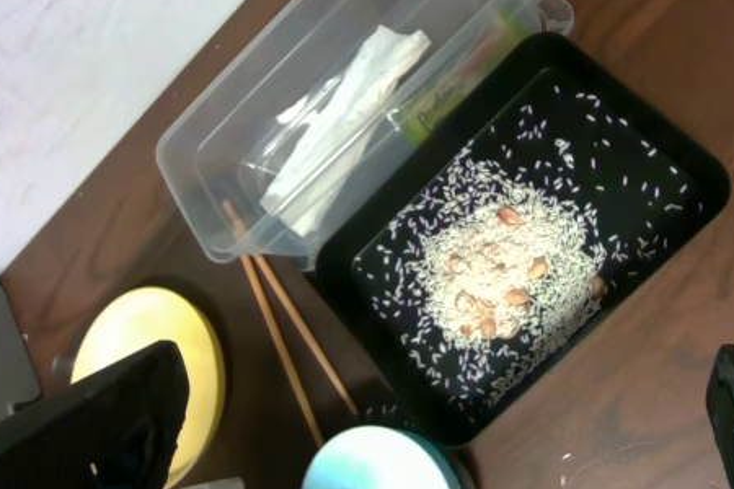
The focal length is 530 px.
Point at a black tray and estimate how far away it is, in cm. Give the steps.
Location: (653, 183)
Edges: (374, 356), (645, 104)
Span in the image = √((645 − 374)² + (356 − 104)²) = 370 px
True span ≈ 28.8 cm
Distance from the camera = focal length × true span / span in the image = 530 × 28.8 / 370 = 41.3 cm
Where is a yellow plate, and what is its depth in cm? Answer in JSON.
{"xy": [149, 315], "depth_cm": 51.3}
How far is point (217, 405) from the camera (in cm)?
47.1
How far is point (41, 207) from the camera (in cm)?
60.4
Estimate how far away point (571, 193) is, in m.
0.401
